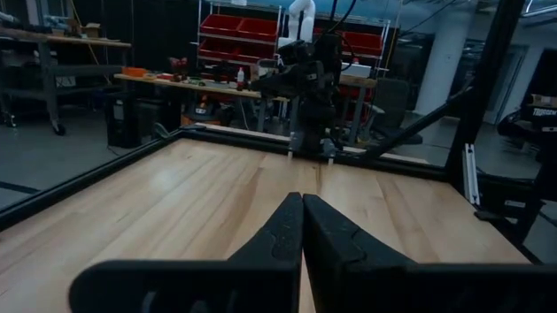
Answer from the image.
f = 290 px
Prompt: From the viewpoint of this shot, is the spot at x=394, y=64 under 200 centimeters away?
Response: No.

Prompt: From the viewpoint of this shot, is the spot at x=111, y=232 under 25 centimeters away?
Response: No.

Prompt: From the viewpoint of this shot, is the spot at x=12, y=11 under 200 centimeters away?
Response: No.

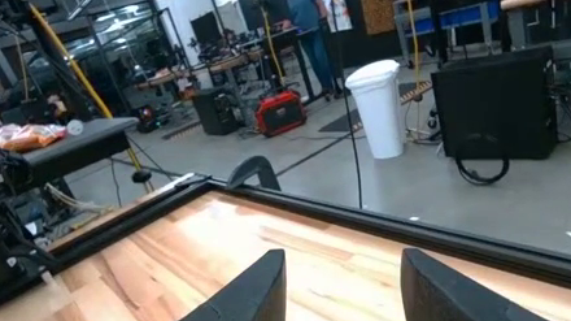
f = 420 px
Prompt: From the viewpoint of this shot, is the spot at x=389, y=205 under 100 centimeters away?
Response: No.

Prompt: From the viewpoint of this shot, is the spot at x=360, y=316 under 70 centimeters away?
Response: Yes.

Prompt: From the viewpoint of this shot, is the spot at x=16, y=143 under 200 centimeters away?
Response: Yes.

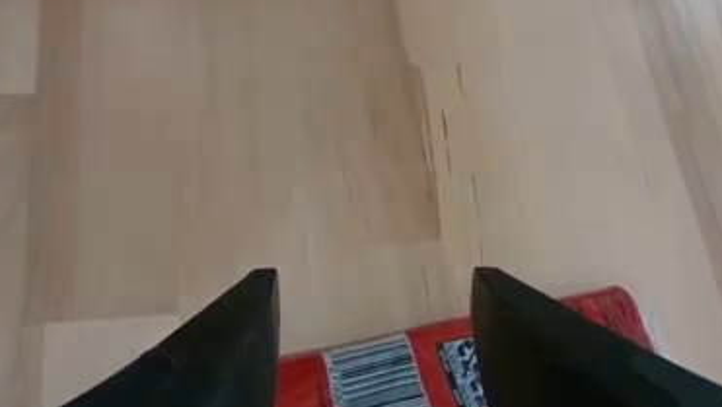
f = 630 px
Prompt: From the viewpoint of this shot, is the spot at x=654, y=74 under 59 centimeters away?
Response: Yes.

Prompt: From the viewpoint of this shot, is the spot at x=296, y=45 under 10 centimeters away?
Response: No.

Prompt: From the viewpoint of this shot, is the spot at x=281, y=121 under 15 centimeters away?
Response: No.

